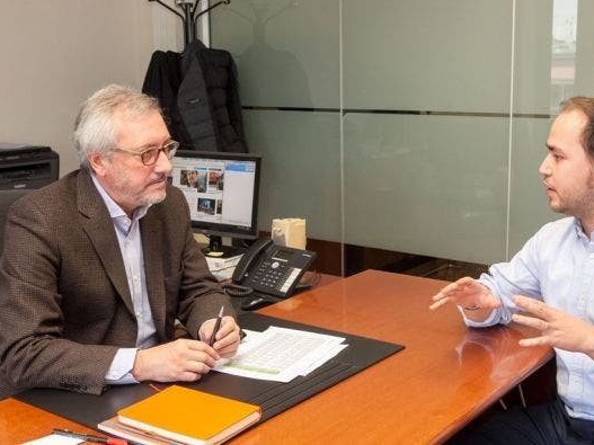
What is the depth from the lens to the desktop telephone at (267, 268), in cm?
259.8
